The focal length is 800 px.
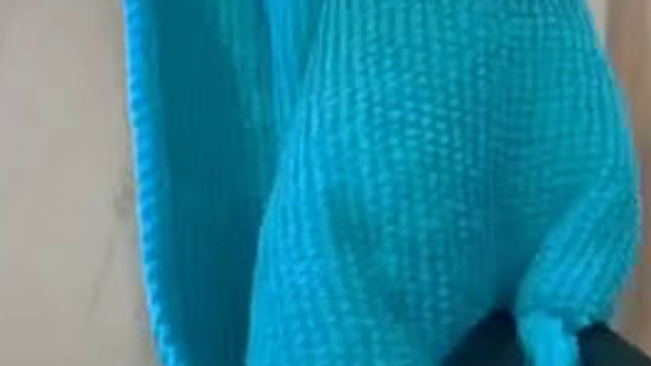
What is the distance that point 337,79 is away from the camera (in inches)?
4.41

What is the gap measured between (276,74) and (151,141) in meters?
0.021

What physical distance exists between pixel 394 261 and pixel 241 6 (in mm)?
46

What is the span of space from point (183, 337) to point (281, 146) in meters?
0.030

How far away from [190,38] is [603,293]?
68mm

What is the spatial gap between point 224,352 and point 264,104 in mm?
36

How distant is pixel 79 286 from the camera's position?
10.1 cm

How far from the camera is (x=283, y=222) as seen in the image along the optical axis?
0.106m

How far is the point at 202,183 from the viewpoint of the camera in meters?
0.112

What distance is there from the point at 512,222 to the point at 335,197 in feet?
0.081

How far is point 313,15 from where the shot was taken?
0.397 ft

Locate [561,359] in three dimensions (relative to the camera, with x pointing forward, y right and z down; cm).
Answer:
(9.3, 2.9, 2.2)

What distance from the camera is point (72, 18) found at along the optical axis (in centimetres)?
11.5

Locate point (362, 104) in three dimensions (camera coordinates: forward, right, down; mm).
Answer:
(109, 5, -11)

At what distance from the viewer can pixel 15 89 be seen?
0.357 feet

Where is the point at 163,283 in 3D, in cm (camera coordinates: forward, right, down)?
(10.3, -1.9, 1.3)

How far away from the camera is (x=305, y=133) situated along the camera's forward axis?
110 mm

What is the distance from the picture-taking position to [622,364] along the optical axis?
8.4 centimetres
